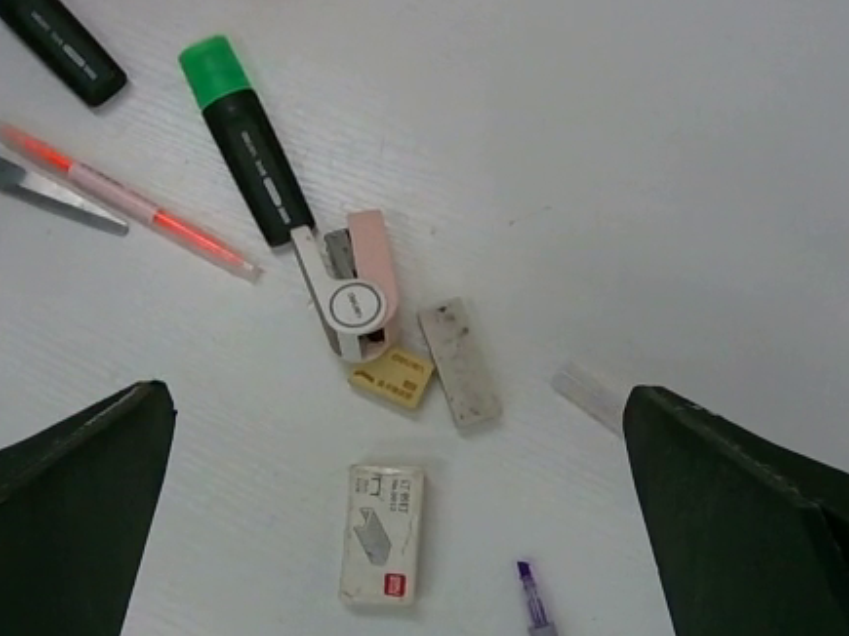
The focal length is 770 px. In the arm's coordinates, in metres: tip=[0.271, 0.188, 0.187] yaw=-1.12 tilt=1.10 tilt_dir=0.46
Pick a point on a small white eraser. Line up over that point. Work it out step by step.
Small white eraser: pixel (385, 492)
Spot straight below the gripper: (405, 449)
Error right in the picture ≈ -0.009 m
Error up in the picture ≈ -0.018 m
Picture right, in the arm's axes = (cos(yaw), sin(yaw)) = (cos(-1.12), sin(-1.12)) = (0.436, -0.900)
Picture up, in the arm's axes = (-sin(yaw), cos(yaw)) = (0.900, 0.436)
Move = error right × picture right + error up × picture up = -0.009 × (0.436, -0.900) + (-0.018) × (0.900, 0.436) = (-0.020, 0.000) m
Target = tip + move = (0.271, 0.188) + (-0.020, 0.000) = (0.251, 0.188) m
Length of the move = √((-0.020)² + 0.000²) = 0.02000 m
Lined up before moving (within 0.02 m)? 0.02000 ≥ 0.02, so no
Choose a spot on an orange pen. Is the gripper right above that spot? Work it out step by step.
Orange pen: pixel (90, 180)
Spot straight below the gripper: (405, 449)
Error right in the picture ≈ -0.146 m
Error up in the picture ≈ 0.122 m
Picture right, in the arm's axes = (cos(yaw), sin(yaw)) = (cos(-1.12), sin(-1.12)) = (0.436, -0.900)
Picture up, in the arm's axes = (-sin(yaw), cos(yaw)) = (0.900, 0.436)
Move = error right × picture right + error up × picture up = -0.146 × (0.436, -0.900) + 0.122 × (0.900, 0.436) = (0.046, 0.185) m
Target = tip + move = (0.271, 0.188) + (0.046, 0.185) = (0.317, 0.373) m
Length of the move = √(0.046² + 0.185²) = 0.191 m
Lined up (within 0.02 m)? 0.191 ≥ 0.02, so no
